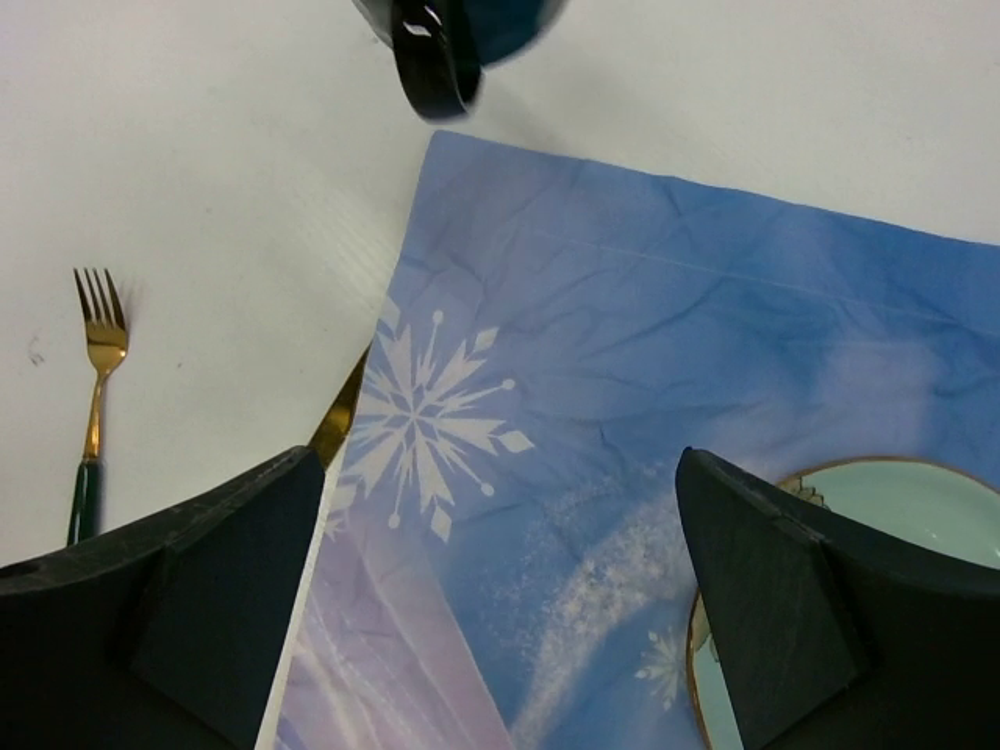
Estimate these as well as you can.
How far does the fork at (94, 392) sit to either side of the jaws?
Answer: Left by 22.7 cm.
is the gold-rimmed pale plate at (913, 503) on the gripper's right side
Answer: Yes.
For the cloth at (625, 360), what's the left/right correction for the gripper?
Answer: Right by 7.0 cm.
